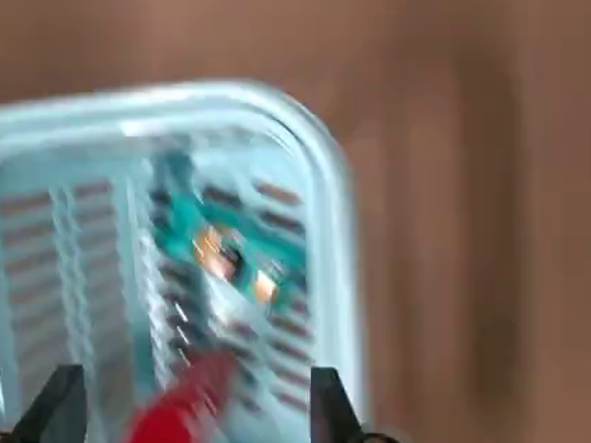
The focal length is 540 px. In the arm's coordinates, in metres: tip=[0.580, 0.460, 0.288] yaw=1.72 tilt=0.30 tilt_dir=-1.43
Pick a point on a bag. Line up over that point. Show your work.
Bag: at (220, 248)
Spot straight below the gripper: (327, 224)
Error right in the picture: about -0.086 m
Error up in the picture: about -0.023 m
Picture right, in the arm's axes = (cos(yaw), sin(yaw)) = (cos(1.72), sin(1.72)) = (-0.149, 0.989)
Picture up, in the arm's axes = (-sin(yaw), cos(yaw)) = (-0.989, -0.149)
Move = error right * picture right + error up * picture up = -0.086 * (-0.149, 0.989) + (-0.023) * (-0.989, -0.149) = (0.036, -0.082) m
Goal = tip + move = (0.580, 0.460) + (0.036, -0.082) = (0.616, 0.378) m
Distance to move = sqrt(0.036^2 + (-0.082)^2) = 0.090 m
Lined up already (within 0.02 m)? 0.090 >= 0.02, so no
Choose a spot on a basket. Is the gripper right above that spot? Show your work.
Basket: at (144, 123)
Spot straight below the gripper: (327, 224)
Error right in the picture: about -0.066 m
Error up in the picture: about 0.077 m
Picture right, in the arm's axes = (cos(yaw), sin(yaw)) = (cos(1.72), sin(1.72)) = (-0.149, 0.989)
Picture up, in the arm's axes = (-sin(yaw), cos(yaw)) = (-0.989, -0.149)
Move = error right * picture right + error up * picture up = -0.066 * (-0.149, 0.989) + 0.077 * (-0.989, -0.149) = (-0.066, -0.077) m
Goal = tip + move = (0.580, 0.460) + (-0.066, -0.077) = (0.514, 0.383) m
Distance to move = sqrt((-0.066)^2 + (-0.077)^2) = 0.101 m
Lined up (within 0.02 m)? 0.101 >= 0.02, so no
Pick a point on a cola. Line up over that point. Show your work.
Cola: at (158, 436)
Spot straight below the gripper: (327, 224)
Error right in the picture: about -0.089 m
Error up in the picture: about -0.119 m
Picture right, in the arm's axes = (cos(yaw), sin(yaw)) = (cos(1.72), sin(1.72)) = (-0.149, 0.989)
Picture up, in the arm's axes = (-sin(yaw), cos(yaw)) = (-0.989, -0.149)
Move = error right * picture right + error up * picture up = -0.089 * (-0.149, 0.989) + (-0.119) * (-0.989, -0.149) = (0.131, -0.070) m
Goal = tip + move = (0.580, 0.460) + (0.131, -0.070) = (0.711, 0.390) m
Distance to move = sqrt(0.131^2 + (-0.070)^2) = 0.149 m
Lined up already (within 0.02 m)? 0.149 >= 0.02, so no
